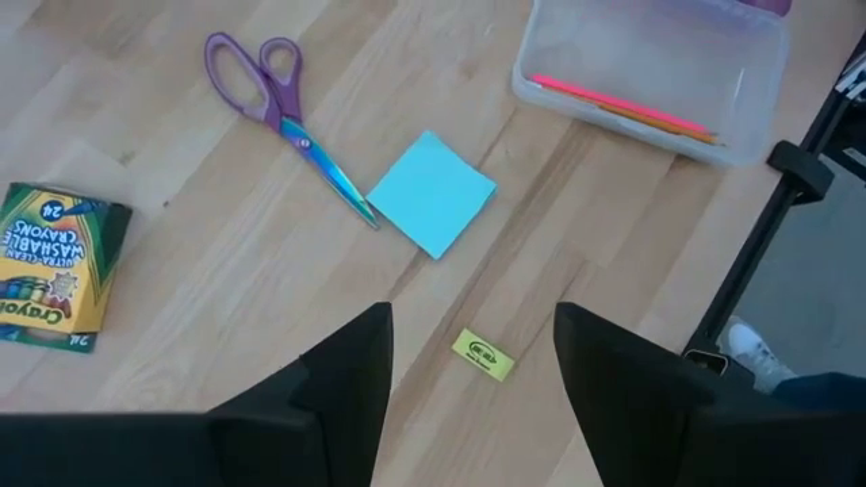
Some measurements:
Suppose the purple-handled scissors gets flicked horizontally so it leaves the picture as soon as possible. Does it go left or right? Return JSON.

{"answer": "left"}

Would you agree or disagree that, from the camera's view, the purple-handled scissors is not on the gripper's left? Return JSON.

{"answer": "disagree"}

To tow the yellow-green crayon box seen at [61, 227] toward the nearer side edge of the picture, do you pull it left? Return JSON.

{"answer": "yes"}

